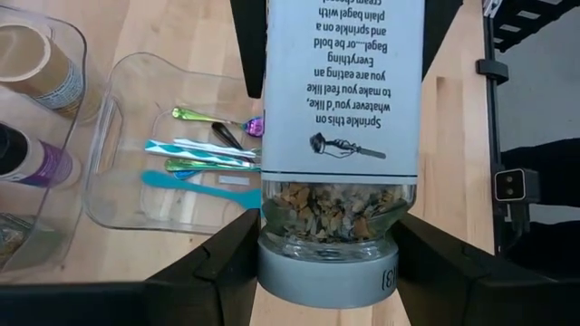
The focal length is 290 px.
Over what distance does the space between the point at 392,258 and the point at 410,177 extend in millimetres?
23

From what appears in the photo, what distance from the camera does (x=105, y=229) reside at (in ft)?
1.113

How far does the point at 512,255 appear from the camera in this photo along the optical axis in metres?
0.434

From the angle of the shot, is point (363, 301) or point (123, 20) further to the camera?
point (123, 20)

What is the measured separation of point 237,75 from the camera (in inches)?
16.07

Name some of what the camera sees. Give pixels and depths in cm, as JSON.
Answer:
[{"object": "lid", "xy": [326, 273], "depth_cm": 7.4}]

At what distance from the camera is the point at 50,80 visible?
0.267 meters

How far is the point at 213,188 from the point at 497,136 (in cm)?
44.3

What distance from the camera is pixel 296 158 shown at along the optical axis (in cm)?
7.4

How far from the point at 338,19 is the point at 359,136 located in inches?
1.20

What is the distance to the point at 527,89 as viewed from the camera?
5.222ft

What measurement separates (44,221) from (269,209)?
376 mm

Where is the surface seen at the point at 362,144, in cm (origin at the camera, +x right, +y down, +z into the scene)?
(1.8, -0.6, 7.5)

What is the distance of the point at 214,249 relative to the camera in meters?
0.072

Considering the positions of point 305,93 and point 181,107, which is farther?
point 181,107

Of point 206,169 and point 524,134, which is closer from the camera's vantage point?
point 206,169

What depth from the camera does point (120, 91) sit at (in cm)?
37.7

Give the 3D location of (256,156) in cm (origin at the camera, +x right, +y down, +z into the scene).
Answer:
(-4.5, -1.3, 37.1)
